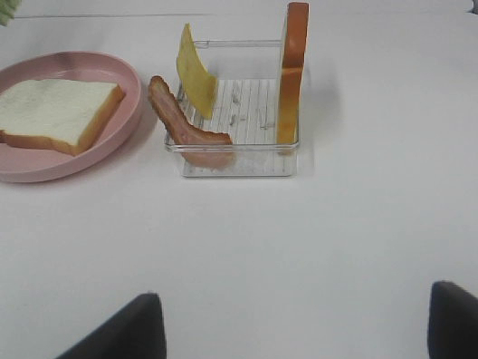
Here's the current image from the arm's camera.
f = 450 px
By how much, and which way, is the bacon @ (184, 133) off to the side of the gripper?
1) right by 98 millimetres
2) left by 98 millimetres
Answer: 2
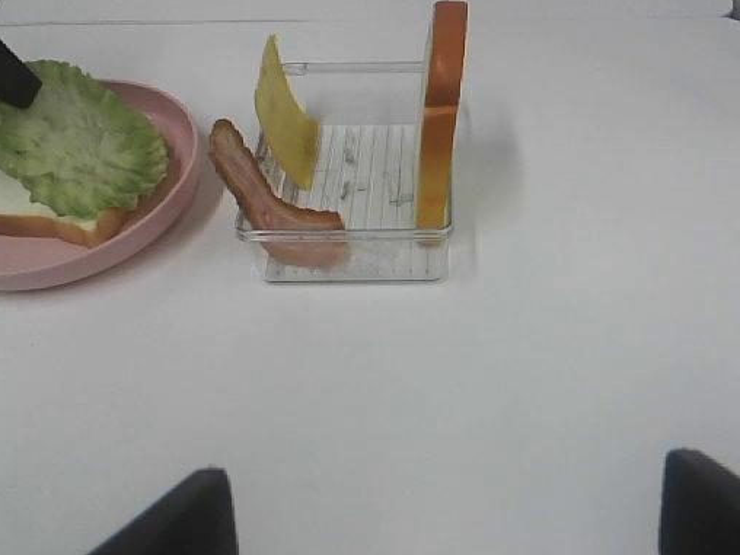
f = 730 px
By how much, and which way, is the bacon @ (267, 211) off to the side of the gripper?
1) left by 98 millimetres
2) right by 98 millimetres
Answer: 1
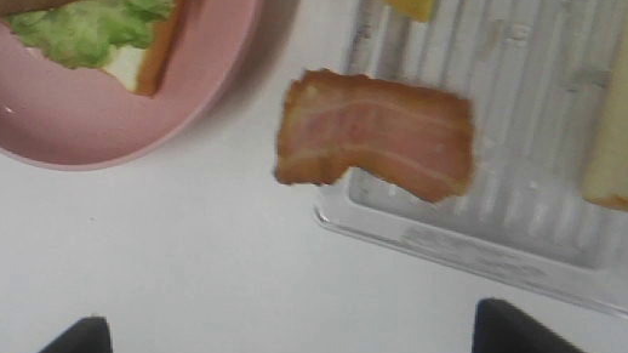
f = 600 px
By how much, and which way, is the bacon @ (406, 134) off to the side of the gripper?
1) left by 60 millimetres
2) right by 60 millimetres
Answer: 2
